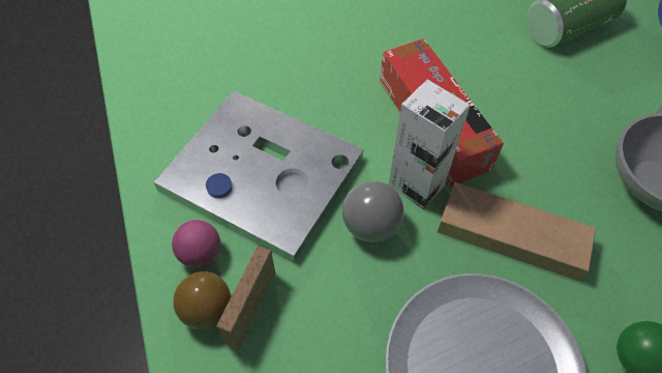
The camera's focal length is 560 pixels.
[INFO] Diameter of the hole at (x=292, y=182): 0.04 m
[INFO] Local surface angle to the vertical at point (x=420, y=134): 0 degrees
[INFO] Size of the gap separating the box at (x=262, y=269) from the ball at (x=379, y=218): 0.09 m
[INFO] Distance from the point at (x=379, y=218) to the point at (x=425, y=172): 0.07 m
